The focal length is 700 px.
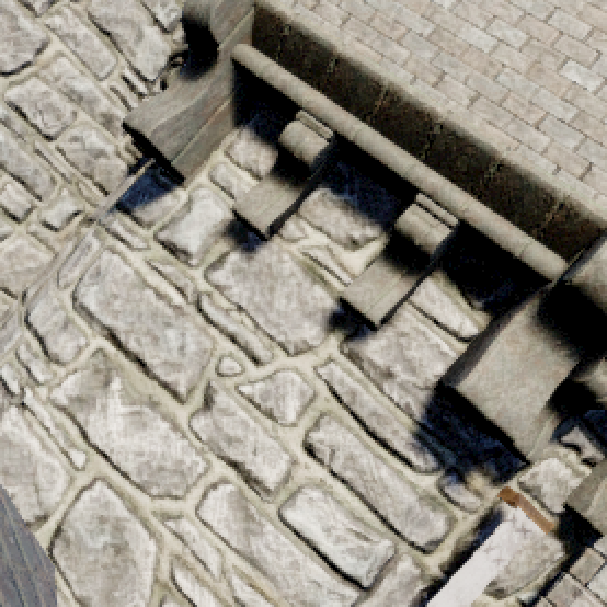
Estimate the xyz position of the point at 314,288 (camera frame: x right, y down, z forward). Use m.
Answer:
(0.05, -0.10, 5.04)

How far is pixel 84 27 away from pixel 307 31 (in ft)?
8.12

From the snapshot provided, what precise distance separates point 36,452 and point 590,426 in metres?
4.06

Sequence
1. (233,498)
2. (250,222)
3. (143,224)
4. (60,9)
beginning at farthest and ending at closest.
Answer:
(60,9), (143,224), (250,222), (233,498)

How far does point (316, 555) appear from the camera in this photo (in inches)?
183

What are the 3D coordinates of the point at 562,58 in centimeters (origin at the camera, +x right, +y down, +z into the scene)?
(157, -151, 463)

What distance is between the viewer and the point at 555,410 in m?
4.81

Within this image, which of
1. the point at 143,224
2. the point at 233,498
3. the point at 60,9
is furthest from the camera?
the point at 60,9

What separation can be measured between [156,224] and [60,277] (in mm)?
1058

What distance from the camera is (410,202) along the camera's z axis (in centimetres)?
497

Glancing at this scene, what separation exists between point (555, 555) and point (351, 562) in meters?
1.70

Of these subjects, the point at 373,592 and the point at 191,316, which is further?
the point at 191,316

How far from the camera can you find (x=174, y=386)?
16.5 ft

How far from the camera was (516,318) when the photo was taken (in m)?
4.44

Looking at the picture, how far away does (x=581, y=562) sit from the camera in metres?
5.17

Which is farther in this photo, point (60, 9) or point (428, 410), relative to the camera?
point (60, 9)

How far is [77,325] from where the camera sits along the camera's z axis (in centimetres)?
533

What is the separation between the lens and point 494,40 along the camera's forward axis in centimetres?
475

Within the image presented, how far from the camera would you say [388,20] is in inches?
195

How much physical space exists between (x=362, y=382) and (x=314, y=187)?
58.4 inches

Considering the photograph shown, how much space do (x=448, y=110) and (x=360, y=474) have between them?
2427 mm

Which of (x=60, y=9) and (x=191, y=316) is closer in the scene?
(x=191, y=316)

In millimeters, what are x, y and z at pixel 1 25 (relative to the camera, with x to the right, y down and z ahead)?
(-2684, -2435, 6064)
